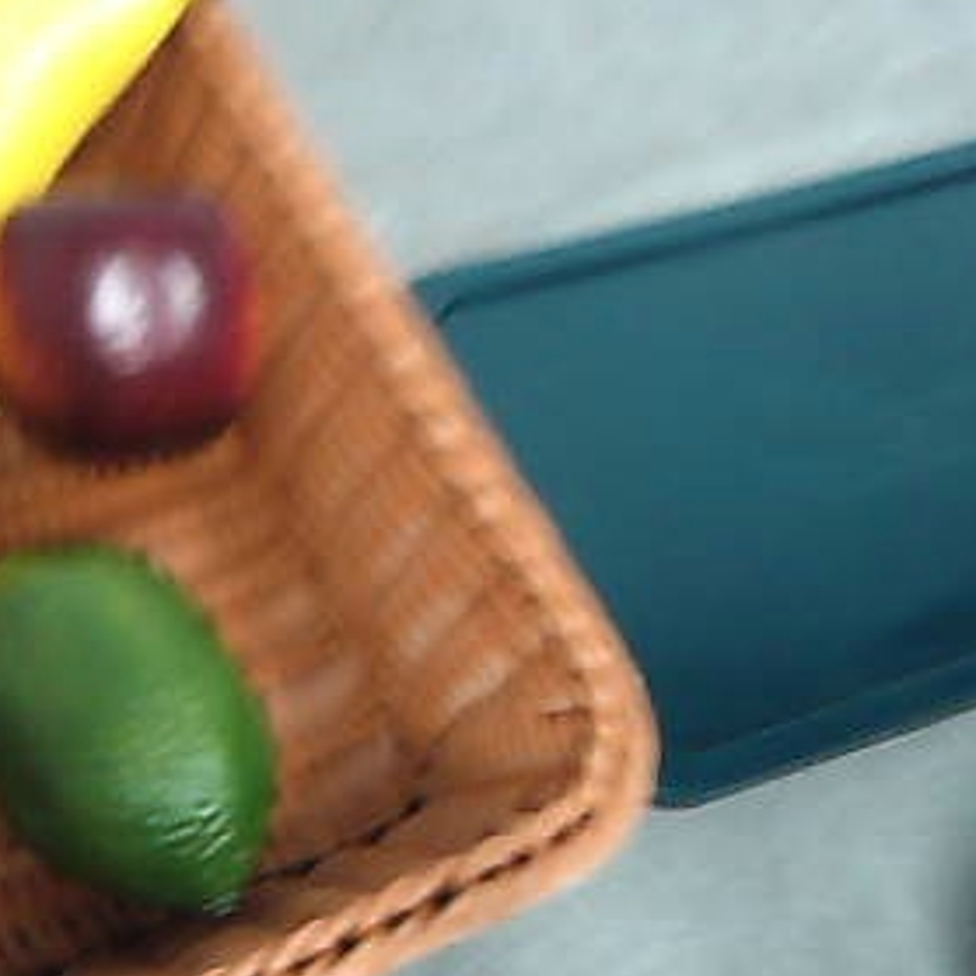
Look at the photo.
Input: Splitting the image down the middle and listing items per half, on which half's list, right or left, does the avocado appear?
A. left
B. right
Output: A
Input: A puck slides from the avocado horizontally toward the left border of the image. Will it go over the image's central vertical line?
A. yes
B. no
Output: B
